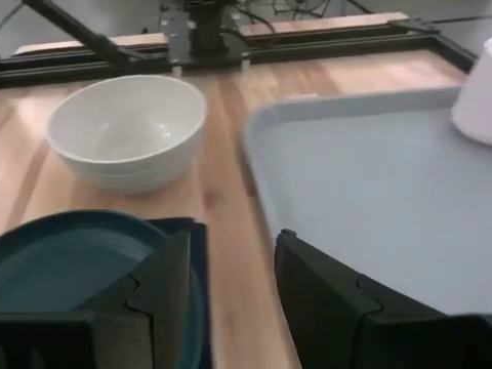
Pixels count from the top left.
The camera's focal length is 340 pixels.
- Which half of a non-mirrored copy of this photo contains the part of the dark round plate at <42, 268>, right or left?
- Left.
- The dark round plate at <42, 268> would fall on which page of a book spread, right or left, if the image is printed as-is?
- Left.
